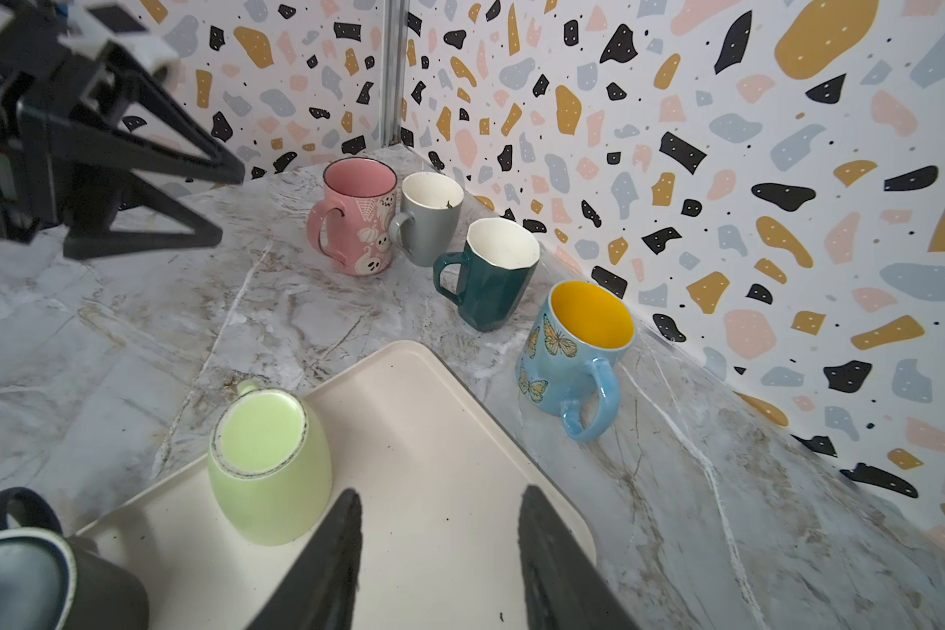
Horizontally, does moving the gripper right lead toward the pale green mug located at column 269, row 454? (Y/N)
N
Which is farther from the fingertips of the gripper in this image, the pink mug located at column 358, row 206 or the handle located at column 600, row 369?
pink mug
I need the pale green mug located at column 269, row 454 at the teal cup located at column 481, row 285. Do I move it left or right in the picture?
right
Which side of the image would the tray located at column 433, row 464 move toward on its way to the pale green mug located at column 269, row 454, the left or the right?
left
